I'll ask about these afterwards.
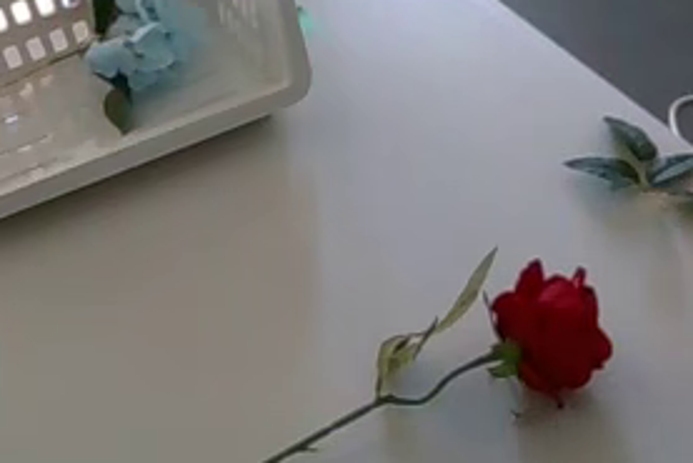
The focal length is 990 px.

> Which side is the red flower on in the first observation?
Right.
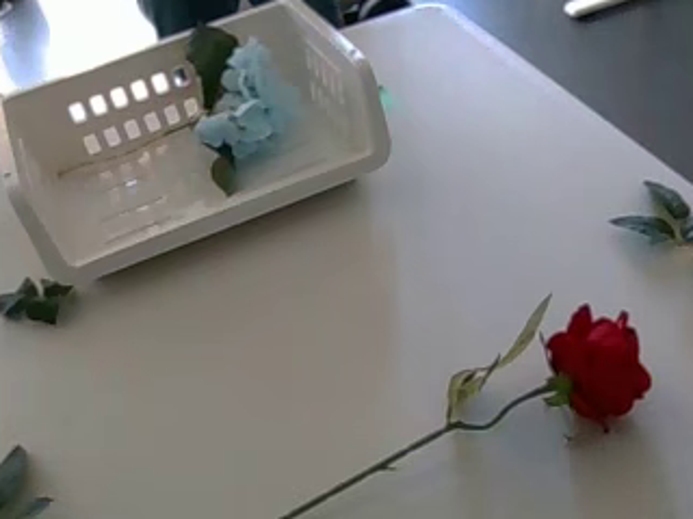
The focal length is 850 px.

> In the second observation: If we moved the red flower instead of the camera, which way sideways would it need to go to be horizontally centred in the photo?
Left.
